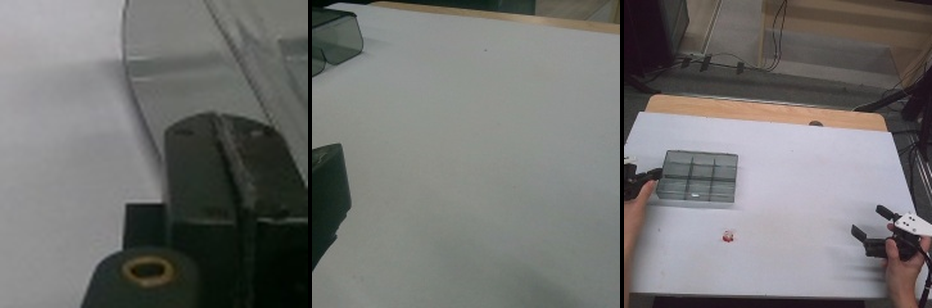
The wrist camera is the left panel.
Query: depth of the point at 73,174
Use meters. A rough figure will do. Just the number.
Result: 0.14
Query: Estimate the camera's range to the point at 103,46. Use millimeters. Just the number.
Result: 164
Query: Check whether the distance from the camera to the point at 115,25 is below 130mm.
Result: no
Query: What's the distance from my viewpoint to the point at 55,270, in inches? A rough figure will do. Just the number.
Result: 5
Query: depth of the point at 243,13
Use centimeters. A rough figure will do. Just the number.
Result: 10
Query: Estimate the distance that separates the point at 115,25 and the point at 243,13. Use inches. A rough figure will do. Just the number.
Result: 3
